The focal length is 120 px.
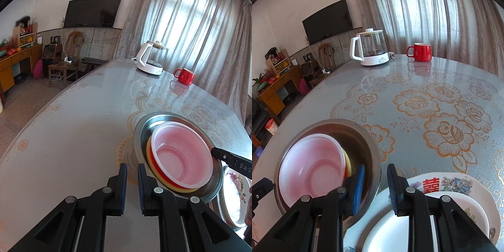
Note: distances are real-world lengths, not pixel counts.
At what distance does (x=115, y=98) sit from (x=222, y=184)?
1.047 ft

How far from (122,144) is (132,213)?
0.388ft

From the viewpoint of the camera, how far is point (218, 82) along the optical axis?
1.279 meters

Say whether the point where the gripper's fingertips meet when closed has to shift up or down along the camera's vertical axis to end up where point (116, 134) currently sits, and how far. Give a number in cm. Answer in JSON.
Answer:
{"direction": "up", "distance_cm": 2.8}

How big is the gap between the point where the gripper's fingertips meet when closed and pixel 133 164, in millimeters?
62

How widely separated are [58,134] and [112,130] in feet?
0.343

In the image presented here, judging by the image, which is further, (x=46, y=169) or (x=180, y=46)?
(x=180, y=46)

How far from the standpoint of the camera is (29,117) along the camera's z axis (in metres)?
1.115

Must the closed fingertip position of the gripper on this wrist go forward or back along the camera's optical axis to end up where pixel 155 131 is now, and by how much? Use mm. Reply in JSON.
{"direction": "forward", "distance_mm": 34}

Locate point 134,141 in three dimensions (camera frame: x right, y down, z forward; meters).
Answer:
(0.011, 0.020, 0.153)

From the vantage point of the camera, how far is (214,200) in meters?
0.120

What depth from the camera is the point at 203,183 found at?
4.72 inches

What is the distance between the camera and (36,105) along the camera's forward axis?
1277 mm

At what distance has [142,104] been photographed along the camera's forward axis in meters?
0.322

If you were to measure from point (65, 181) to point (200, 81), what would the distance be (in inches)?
77.31

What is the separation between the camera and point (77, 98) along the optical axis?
0.280m

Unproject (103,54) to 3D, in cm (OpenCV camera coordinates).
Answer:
(-37.8, -119.3, 171.1)

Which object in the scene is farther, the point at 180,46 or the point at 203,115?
the point at 180,46

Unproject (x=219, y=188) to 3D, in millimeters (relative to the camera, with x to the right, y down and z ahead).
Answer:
(141, 92, 120)

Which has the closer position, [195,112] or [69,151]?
[69,151]

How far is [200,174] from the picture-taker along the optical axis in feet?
0.481

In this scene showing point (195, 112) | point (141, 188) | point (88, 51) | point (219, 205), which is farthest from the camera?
point (88, 51)

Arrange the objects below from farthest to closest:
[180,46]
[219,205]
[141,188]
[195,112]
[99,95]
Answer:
1. [180,46]
2. [195,112]
3. [99,95]
4. [219,205]
5. [141,188]

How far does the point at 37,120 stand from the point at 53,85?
1.928 metres

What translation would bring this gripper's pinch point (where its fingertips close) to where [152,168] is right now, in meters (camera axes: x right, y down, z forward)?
(0.025, 0.005, 0.005)

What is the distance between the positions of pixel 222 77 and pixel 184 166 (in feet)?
5.993

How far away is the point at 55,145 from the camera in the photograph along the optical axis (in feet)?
0.582
